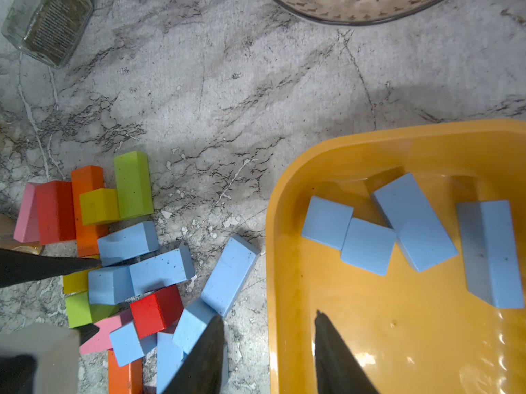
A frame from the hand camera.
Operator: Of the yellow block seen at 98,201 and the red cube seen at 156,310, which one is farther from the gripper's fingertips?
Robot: The yellow block.
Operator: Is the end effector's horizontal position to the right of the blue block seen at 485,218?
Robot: No.
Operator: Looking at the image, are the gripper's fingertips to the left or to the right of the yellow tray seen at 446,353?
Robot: Left.
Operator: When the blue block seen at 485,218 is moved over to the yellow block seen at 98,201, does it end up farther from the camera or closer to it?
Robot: Farther.
